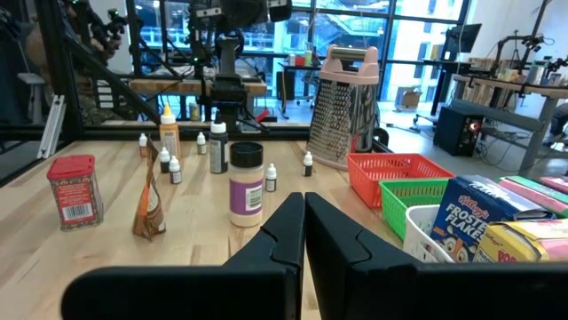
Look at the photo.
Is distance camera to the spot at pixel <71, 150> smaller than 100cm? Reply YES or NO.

YES

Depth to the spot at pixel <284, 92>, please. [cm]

384.6cm

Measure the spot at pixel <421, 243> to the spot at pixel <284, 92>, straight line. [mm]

3715mm

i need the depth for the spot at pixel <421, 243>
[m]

0.263m

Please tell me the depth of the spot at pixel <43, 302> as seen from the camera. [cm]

27.1cm

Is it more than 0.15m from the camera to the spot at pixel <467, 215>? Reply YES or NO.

YES

